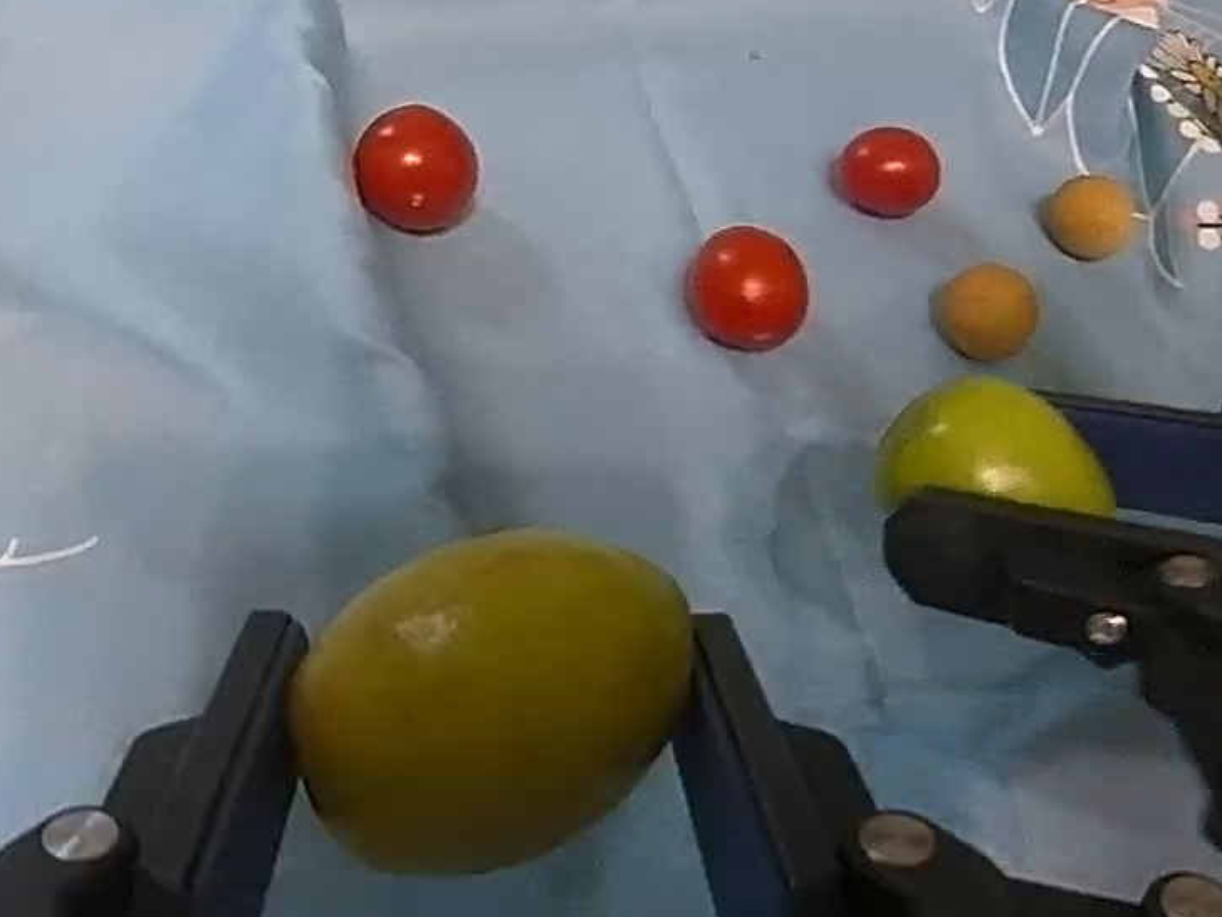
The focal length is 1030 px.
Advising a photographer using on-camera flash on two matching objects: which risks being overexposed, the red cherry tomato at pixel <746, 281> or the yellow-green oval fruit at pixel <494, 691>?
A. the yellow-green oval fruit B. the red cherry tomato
A. the yellow-green oval fruit
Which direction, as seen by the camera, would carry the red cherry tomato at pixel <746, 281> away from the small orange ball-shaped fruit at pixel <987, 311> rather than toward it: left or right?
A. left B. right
A. left
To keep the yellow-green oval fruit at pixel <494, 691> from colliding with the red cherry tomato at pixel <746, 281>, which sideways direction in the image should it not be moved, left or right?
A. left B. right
B. right
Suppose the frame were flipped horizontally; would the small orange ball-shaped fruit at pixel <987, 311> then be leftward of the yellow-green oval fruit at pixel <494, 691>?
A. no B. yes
B. yes
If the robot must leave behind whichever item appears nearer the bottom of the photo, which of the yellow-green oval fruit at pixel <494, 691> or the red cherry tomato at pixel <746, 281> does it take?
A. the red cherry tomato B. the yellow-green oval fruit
A. the red cherry tomato
